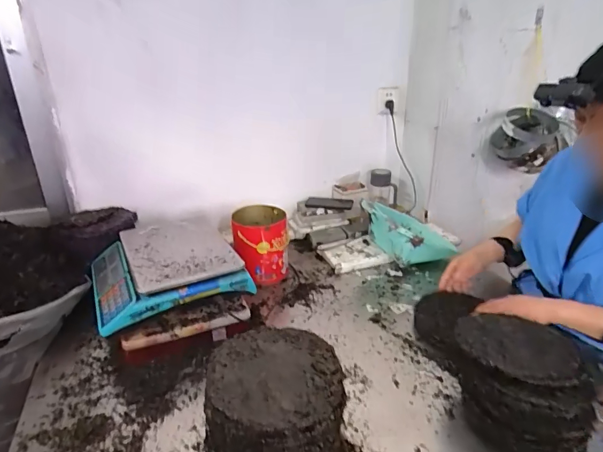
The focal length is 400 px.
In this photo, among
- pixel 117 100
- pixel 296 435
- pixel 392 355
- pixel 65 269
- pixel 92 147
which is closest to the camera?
pixel 296 435

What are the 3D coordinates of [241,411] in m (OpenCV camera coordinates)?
(-0.075, 0.235, 0.505)

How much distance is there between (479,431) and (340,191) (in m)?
0.946

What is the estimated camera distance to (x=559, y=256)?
0.862 meters

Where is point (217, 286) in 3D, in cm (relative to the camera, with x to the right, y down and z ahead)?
(-19.0, 13.8, 90.8)

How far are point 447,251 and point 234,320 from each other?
0.675 meters

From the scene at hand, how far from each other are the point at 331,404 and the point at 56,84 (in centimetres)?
119.3

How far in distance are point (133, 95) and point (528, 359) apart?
1136mm

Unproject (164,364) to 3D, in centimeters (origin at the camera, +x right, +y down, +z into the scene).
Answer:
(-29.2, 29.6, 85.8)

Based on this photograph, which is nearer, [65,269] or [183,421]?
[183,421]

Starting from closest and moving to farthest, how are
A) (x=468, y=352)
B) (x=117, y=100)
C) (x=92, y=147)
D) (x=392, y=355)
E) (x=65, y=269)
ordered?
(x=468, y=352) < (x=392, y=355) < (x=65, y=269) < (x=117, y=100) < (x=92, y=147)

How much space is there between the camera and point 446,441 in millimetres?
669

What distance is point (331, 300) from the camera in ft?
3.485

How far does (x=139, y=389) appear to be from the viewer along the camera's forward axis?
2.579 feet

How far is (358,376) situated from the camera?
0.805 meters

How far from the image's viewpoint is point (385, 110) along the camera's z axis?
1358 mm

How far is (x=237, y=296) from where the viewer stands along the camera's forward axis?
0.961 m

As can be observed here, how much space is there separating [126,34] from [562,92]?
931 millimetres

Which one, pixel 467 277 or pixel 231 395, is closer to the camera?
pixel 231 395

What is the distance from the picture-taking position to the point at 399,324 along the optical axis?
955mm

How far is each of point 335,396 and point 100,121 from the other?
112.7 cm

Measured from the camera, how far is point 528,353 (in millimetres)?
667

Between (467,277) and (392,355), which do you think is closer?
(392,355)
